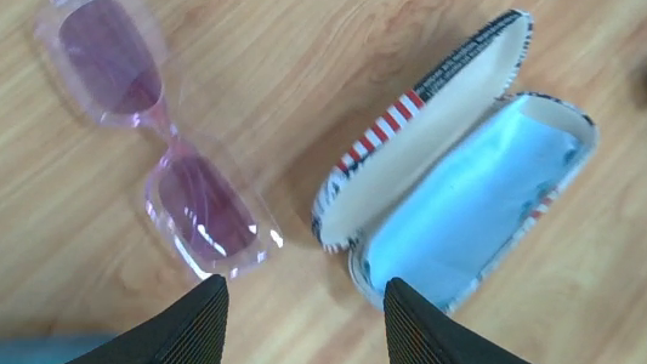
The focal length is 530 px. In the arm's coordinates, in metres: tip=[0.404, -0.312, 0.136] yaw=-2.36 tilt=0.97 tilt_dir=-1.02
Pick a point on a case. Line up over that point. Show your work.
Case: at (441, 187)
Spot straight below the gripper: (236, 270)
Error right in the picture ≈ 0.110 m
Error up in the picture ≈ 0.046 m
Picture right, in the arm's axes = (cos(yaw), sin(yaw)) = (cos(-2.36), sin(-2.36)) = (-0.710, -0.704)
Picture up, in the arm's axes = (-sin(yaw), cos(yaw)) = (0.704, -0.710)
Move = error right * picture right + error up * picture up = 0.110 * (-0.710, -0.704) + 0.046 * (0.704, -0.710) = (-0.046, -0.110) m
Goal = tip + move = (0.404, -0.312) + (-0.046, -0.110) = (0.358, -0.422) m
Length of the move = sqrt((-0.046)^2 + (-0.110)^2) = 0.119 m
Lined up already (within 0.02 m)? 0.119 >= 0.02, so no
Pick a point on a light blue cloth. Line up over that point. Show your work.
Light blue cloth: at (437, 239)
Spot straight below the gripper: (236, 270)
Error right in the picture ≈ 0.105 m
Error up in the picture ≈ 0.017 m
Picture right, in the arm's axes = (cos(yaw), sin(yaw)) = (cos(-2.36), sin(-2.36)) = (-0.710, -0.704)
Picture up, in the arm's axes = (-sin(yaw), cos(yaw)) = (0.704, -0.710)
Move = error right * picture right + error up * picture up = 0.105 * (-0.710, -0.704) + 0.017 * (0.704, -0.710) = (-0.063, -0.086) m
Goal = tip + move = (0.404, -0.312) + (-0.063, -0.086) = (0.341, -0.398) m
Length of the move = sqrt((-0.063)^2 + (-0.086)^2) = 0.107 m
Lined up already (within 0.02 m)? 0.107 >= 0.02, so no
